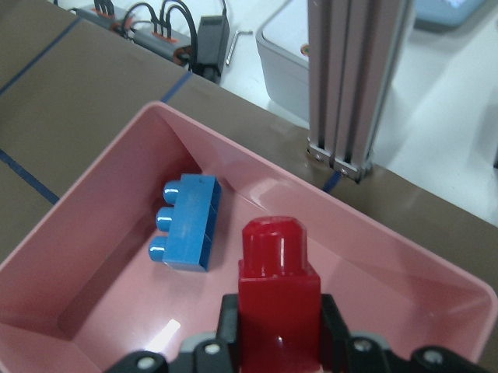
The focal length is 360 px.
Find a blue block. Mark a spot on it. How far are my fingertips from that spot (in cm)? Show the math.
Where the fingertips would meet: pixel (277, 319), depth ≈ 16.0 cm
Blue block: pixel (185, 225), depth ≈ 36.0 cm
Forward = object depth - fingertip depth = 36.0 - 16.0 = 20.0 cm
Right of the fingertips ≈ -7.9 cm
Down from the fingertips ≈ -1.8 cm
Straight-line distance = sqrt(forward^2 + right^2 + down^2) = sqrt(20.0^2 + (-7.9)^2 + (-1.8)^2) = 21.6 cm
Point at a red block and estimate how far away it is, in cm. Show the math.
Pixel: (279, 304)
Edges: (238, 294), (320, 294)
Size in the image = 320 - 238 = 82 px
True size ≈ 3.0 cm
Distance from the camera = focal length * true size / size in the image = 360 * 3.0 / 82 = 13.2 cm
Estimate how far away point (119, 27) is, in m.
0.63
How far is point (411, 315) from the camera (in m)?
0.32
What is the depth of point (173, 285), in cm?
36.9
